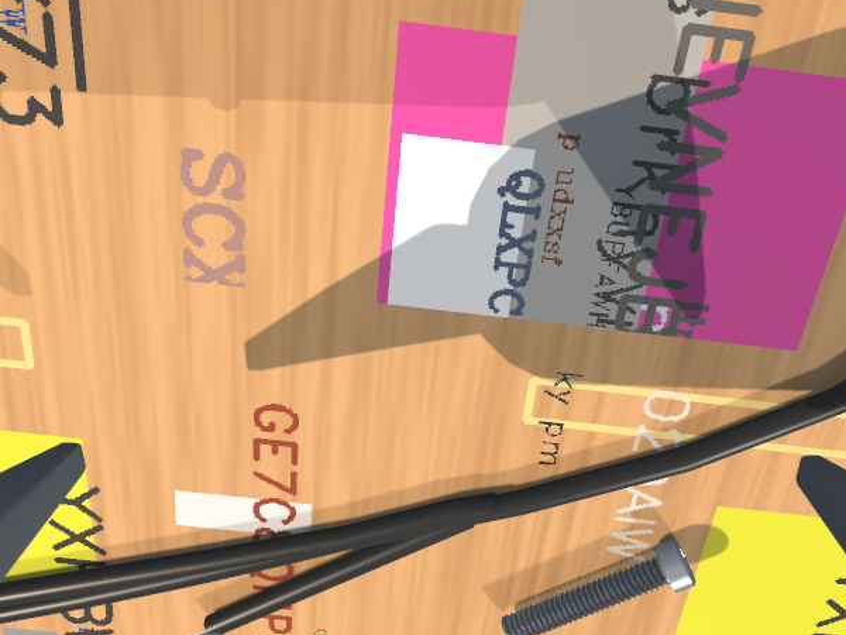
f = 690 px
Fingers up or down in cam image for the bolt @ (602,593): Down.
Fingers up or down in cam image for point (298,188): Up.
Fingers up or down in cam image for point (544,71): Up.
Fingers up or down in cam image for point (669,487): Down.
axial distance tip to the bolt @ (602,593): 1.5 centimetres.
